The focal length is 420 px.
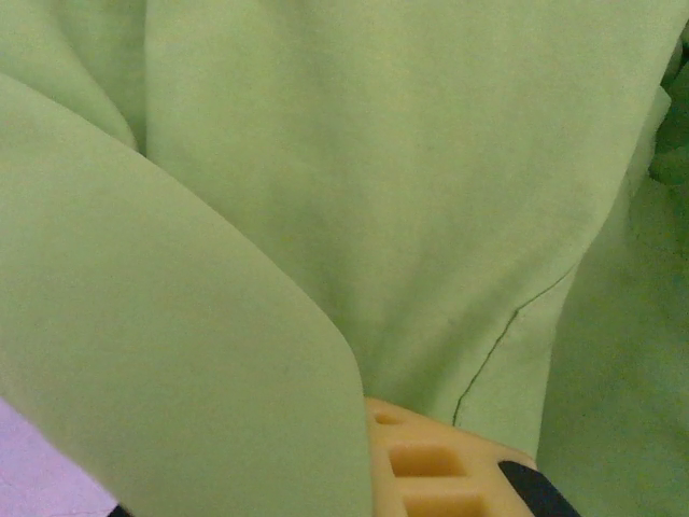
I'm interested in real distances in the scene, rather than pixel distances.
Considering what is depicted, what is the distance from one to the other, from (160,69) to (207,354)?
76 mm

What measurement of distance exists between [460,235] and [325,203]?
3.9cm

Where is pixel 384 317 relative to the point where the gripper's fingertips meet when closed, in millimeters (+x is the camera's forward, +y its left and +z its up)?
(22, -12, 20)

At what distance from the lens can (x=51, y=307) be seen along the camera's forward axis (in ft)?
0.211

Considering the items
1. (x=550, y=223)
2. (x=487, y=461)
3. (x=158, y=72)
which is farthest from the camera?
(x=550, y=223)

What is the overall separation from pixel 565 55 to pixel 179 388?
133 mm

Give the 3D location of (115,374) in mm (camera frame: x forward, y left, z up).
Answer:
(61, 33, -17)

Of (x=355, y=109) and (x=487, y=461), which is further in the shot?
(x=355, y=109)

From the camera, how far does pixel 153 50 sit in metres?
0.104

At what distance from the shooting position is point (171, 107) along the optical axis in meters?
0.103

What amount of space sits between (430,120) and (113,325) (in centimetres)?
9.1

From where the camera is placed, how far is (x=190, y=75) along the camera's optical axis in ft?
0.341

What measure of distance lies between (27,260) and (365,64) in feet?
0.286

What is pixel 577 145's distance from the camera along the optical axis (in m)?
0.125

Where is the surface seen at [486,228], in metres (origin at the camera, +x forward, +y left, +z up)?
(0.121, -0.042, 0.009)

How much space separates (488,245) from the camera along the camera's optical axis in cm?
12.2

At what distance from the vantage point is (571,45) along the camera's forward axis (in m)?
0.121

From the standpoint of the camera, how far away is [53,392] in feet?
0.193

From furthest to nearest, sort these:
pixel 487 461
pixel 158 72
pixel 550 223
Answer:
1. pixel 550 223
2. pixel 158 72
3. pixel 487 461

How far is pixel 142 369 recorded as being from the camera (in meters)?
0.063

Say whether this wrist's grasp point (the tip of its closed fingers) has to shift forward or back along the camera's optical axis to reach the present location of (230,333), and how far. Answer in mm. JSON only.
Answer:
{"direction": "back", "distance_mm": 23}

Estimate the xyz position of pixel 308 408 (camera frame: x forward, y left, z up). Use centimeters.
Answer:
(6.6, 0.5, -2.3)

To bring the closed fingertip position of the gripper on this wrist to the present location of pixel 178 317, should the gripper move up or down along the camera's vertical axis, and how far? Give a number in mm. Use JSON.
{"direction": "up", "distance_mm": 26}

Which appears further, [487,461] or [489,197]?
[489,197]

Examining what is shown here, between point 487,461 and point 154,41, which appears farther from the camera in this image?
point 154,41

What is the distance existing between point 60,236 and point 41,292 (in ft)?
0.036

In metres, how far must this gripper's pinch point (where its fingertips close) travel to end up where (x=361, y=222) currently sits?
0.049
